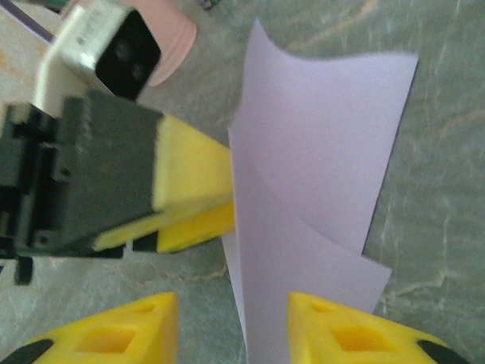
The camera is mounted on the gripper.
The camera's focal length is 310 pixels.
> How far left/right must the TCP travel to sit in line with the cup at pixel (x=173, y=44)?
I need to move sideways to line up with the cup at pixel (x=173, y=44), and the move is 6.5 cm to the left.
> You're looking through the wrist camera. How would you move to aim straight at the sheet at pixel (x=317, y=144)?
The gripper is lined up with the sheet at pixel (x=317, y=144) once it moves 4.7 cm to the right and 1.9 cm up.
> How far to go forward till I'm level with the sheet at pixel (x=317, y=144)?
Along the tool axis, the sheet at pixel (x=317, y=144) sits beyond the tool tip by 9.7 cm.
> image from the wrist: is it up or down to get on the cup at pixel (x=173, y=44)
To point straight at the cup at pixel (x=173, y=44), the robot's hand shifts in its camera picture up.
